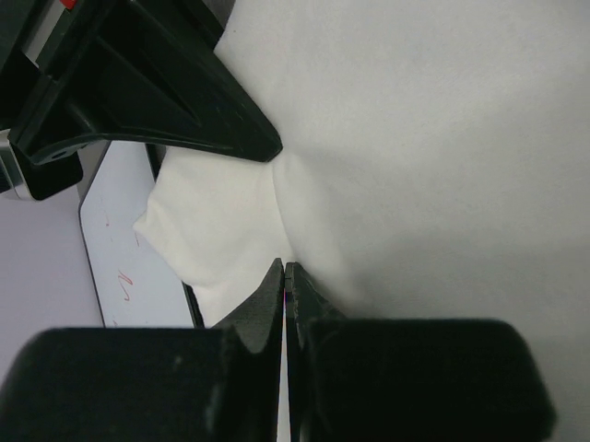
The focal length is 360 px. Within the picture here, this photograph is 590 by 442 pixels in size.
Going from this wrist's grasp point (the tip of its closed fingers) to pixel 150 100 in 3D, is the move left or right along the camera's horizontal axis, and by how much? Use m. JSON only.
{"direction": "left", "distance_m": 0.057}

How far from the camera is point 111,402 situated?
1.17 inches

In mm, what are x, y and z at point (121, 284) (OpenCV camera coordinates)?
(-195, 68, 402)

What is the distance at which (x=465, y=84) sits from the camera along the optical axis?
0.11 metres

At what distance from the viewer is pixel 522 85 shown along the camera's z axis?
0.10 meters

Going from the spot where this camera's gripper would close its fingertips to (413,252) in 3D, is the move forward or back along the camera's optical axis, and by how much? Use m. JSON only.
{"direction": "back", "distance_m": 0.023}

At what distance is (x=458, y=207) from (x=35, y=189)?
222 mm

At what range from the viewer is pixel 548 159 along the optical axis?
95mm

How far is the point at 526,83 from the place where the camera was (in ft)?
0.31

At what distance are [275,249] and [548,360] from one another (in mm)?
110

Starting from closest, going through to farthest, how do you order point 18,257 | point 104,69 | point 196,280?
1. point 104,69
2. point 196,280
3. point 18,257

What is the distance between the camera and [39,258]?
471 mm

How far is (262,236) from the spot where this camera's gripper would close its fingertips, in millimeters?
30

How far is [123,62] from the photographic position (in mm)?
136

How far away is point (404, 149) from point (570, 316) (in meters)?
0.07

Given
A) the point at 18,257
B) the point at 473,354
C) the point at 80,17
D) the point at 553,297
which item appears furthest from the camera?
the point at 18,257

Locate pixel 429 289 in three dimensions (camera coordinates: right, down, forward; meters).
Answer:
(0.046, 0.023, 0.124)

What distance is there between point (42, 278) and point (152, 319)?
234mm

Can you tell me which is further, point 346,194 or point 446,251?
point 346,194

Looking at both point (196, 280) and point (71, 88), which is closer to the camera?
point (71, 88)

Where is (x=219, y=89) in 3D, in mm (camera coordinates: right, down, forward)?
(-30, -52, 141)

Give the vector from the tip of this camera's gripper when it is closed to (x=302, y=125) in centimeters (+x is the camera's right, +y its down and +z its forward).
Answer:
(0.6, -5.8, 0.0)

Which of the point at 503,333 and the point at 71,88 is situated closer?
the point at 503,333

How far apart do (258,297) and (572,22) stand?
106mm

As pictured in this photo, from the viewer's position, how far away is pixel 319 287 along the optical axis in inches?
6.05

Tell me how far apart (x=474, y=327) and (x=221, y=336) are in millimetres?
24

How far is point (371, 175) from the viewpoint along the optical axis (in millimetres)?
133
